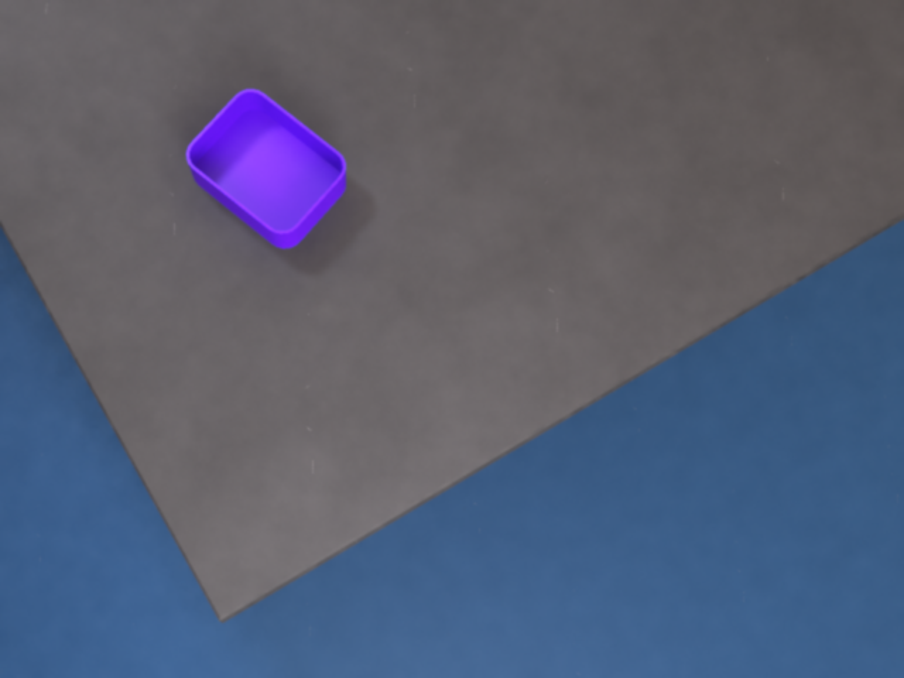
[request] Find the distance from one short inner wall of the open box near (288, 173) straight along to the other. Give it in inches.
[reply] Approximately 4 inches.
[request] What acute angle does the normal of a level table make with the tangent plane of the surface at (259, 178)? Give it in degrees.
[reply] Approximately 90 deg.
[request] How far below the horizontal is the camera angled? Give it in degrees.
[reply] Approximately 75 deg.
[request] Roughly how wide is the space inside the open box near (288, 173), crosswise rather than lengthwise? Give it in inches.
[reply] Approximately 3 inches.
